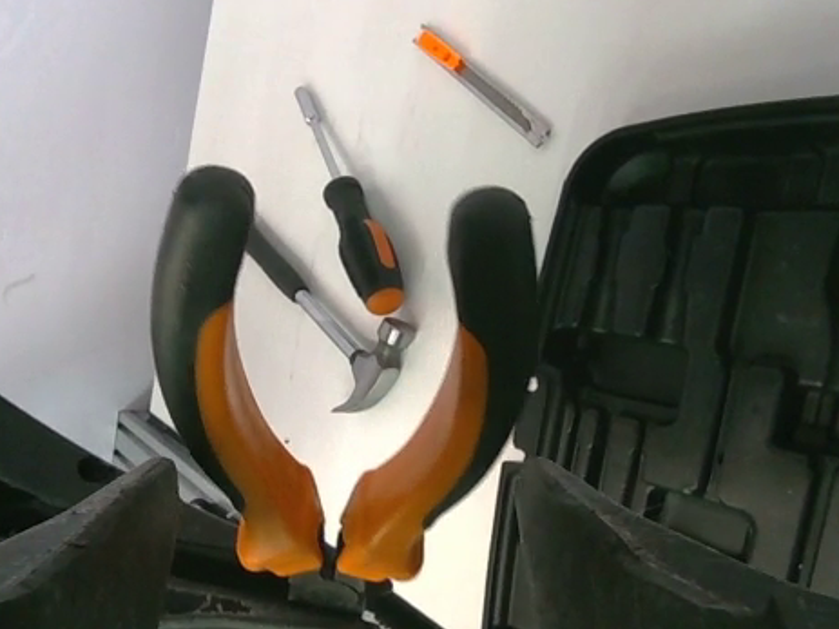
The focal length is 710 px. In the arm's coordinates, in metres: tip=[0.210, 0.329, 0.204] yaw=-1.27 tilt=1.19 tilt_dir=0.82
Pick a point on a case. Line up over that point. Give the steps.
Case: pixel (734, 372)
Spot straight below the gripper: (346, 469)
Gap right in the image ~ 0.006 m
Gap up in the image ~ 0.027 m
Image right, in the arm's axes = (cos(yaw), sin(yaw)) = (cos(-1.27), sin(-1.27)) = (0.296, -0.955)
Image up, in the arm's axes = (-sin(yaw), cos(yaw)) = (0.955, 0.296)
Move = gap right * image right + gap up * image up = 0.006 * (0.296, -0.955) + 0.027 * (0.955, 0.296) = (0.028, 0.002) m
New position = tip + move = (0.210, 0.329) + (0.028, 0.002) = (0.238, 0.331) m
Length of the move = sqrt(0.028**2 + 0.002**2) = 0.028 m
Already lined up (within 0.02 m)? 0.028 >= 0.02, so no
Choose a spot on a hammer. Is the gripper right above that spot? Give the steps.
Hammer: pixel (376, 367)
Spot straight below the gripper: (346, 469)
Gap right in the image ~ -0.196 m (measured parallel to the ground, though from here the point appears right of the landing spot)
Gap up in the image ~ 0.040 m
Image right, in the arm's axes = (cos(yaw), sin(yaw)) = (cos(-1.27), sin(-1.27)) = (0.296, -0.955)
Image up, in the arm's axes = (-sin(yaw), cos(yaw)) = (0.955, 0.296)
Move = gap right * image right + gap up * image up = -0.196 * (0.296, -0.955) + 0.040 * (0.955, 0.296) = (-0.020, 0.199) m
New position = tip + move = (0.210, 0.329) + (-0.020, 0.199) = (0.190, 0.528) m
Length of the move = sqrt((-0.020)**2 + 0.199**2) = 0.200 m
Lined up (within 0.02 m)? 0.200 >= 0.02, so no
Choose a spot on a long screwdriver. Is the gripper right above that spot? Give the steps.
Long screwdriver: pixel (368, 254)
Spot straight below the gripper: (346, 469)
Gap right in the image ~ -0.191 m (measured parallel to the ground, though from here the point appears right of the landing spot)
Gap up in the image ~ 0.104 m
Image right, in the arm's axes = (cos(yaw), sin(yaw)) = (cos(-1.27), sin(-1.27)) = (0.296, -0.955)
Image up, in the arm's axes = (-sin(yaw), cos(yaw)) = (0.955, 0.296)
Move = gap right * image right + gap up * image up = -0.191 * (0.296, -0.955) + 0.104 * (0.955, 0.296) = (0.043, 0.213) m
New position = tip + move = (0.210, 0.329) + (0.043, 0.213) = (0.253, 0.542) m
Length of the move = sqrt(0.043**2 + 0.213**2) = 0.217 m
Lined up (within 0.02 m)? 0.217 >= 0.02, so no
